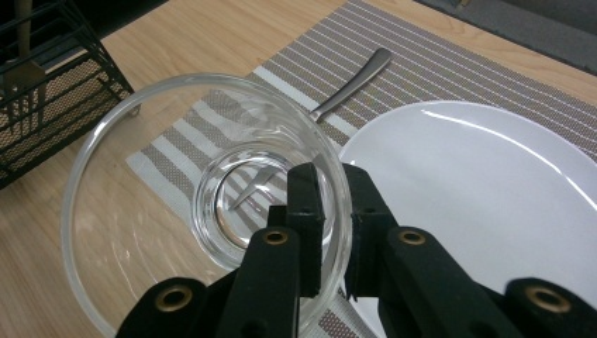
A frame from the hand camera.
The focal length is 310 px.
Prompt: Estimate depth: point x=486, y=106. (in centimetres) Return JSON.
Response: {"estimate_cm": 24.3}

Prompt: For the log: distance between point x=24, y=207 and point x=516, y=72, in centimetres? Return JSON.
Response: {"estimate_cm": 43.9}

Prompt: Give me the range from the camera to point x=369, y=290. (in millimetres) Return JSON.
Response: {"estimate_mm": 80}

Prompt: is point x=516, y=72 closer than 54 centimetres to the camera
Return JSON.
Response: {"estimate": true}

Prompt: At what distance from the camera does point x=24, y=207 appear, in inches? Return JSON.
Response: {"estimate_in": 9.4}

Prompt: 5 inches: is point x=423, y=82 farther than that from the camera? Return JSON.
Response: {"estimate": true}

